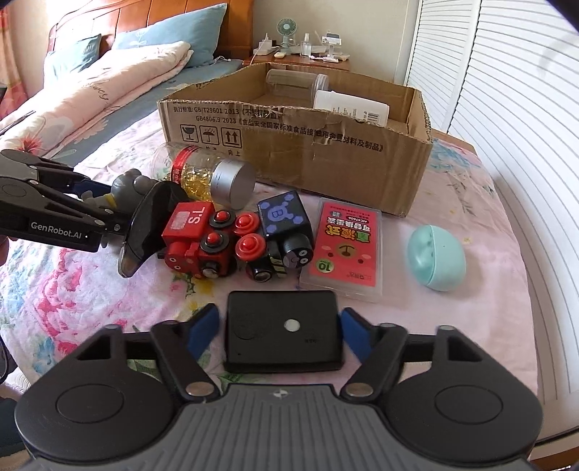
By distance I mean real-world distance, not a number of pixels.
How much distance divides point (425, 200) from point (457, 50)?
0.76 meters

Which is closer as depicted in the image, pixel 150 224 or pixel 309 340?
pixel 309 340

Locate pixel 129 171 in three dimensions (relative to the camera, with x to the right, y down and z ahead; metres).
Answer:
(-0.129, -0.065, 0.197)

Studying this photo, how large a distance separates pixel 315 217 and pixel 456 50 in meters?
0.86

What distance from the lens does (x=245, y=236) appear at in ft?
0.55

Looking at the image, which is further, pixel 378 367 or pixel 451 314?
pixel 451 314

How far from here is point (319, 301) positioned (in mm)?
142

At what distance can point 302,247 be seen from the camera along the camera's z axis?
163mm

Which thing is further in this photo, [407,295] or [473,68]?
[473,68]

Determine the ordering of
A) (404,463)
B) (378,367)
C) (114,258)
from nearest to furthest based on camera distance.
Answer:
(404,463), (378,367), (114,258)

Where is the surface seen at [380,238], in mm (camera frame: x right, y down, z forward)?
(77, -8, 200)

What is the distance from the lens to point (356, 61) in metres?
1.19

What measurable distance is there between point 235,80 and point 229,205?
9.03 inches

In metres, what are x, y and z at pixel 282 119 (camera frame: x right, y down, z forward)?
(0.001, -0.100, 0.193)

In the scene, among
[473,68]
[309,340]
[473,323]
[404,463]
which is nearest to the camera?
[404,463]

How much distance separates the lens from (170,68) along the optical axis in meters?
0.85

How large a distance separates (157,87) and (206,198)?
907 mm

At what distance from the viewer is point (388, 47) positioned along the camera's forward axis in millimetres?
1075

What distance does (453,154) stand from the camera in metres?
0.33

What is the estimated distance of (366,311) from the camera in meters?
0.17

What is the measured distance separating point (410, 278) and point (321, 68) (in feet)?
1.14

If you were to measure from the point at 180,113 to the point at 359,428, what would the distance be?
264mm

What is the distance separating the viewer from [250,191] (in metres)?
0.22
